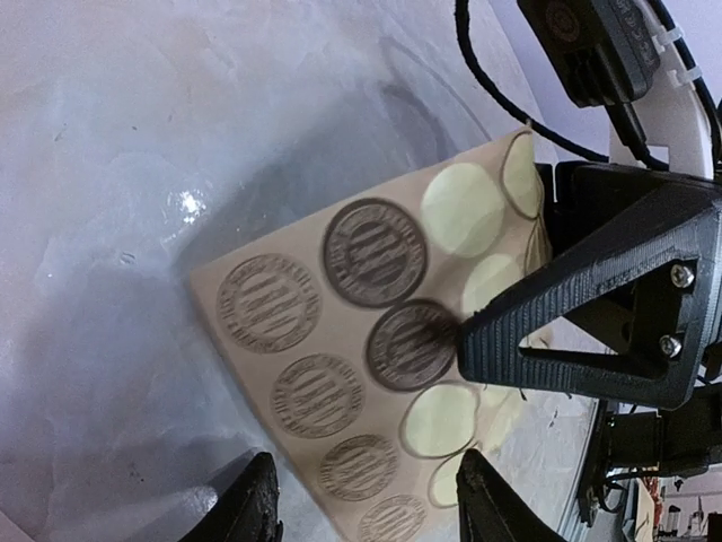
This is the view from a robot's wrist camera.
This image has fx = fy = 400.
Input: Estimate the distance between the camera and the small round tan sticker seen at (269, 299).
Output: 9.5 cm
Input: Estimate the small round tan sticker seen at (269, 299)'s real width, not how big it looks in the image.
Output: 2.5 cm
